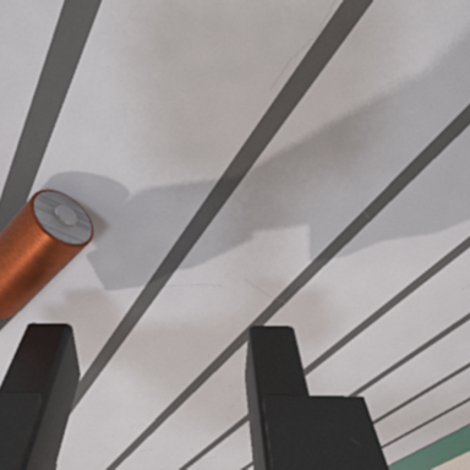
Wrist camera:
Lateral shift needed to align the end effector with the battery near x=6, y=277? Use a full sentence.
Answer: The left-right offset of the battery near x=6, y=277 with respect to the end effector is 3.8 cm to the left.
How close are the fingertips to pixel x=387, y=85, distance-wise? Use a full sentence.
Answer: The distance separating pixel x=387, y=85 from the fingertips is 9.4 cm.
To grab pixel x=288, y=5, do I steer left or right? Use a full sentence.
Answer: For alignment with pixel x=288, y=5, the direction of travel is right.
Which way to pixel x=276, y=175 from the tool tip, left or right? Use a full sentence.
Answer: In this image, pixel x=276, y=175 sits on the gripper's right.
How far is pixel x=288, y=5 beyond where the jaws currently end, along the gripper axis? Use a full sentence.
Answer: In the gripper's forward direction, the gap from the tips to pixel x=288, y=5 measures 1.2 cm.
